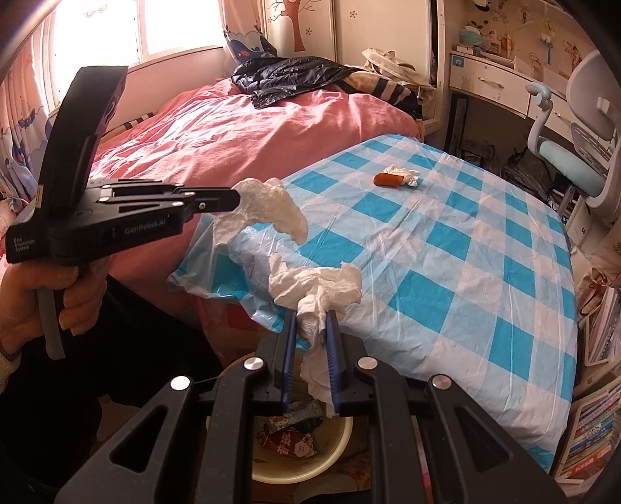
Query: Under 6 centimeters from the camera, the tissue wad @ (316,288)?
Result: no
Query: What is the distance between the surface at (479,328) and the tissue wad @ (316,288), measured point to point? I need it in centimetres. A rough figure will do. Number only.
Result: 17
Query: The surface at (371,220) or the surface at (479,328): which one is nearer the camera?
Result: surface at (479,328)
Query: Now determine: the surface at (384,298) or the surface at (298,324), which is farther from the camera?
Result: surface at (384,298)
Query: Of the surface at (425,361) and the surface at (295,90), which has the smaller depth?
Result: surface at (425,361)
Query: Quick one: depth of the surface at (181,160)? I need it in centimetres. A rough figure will do. Number only.
Result: 37
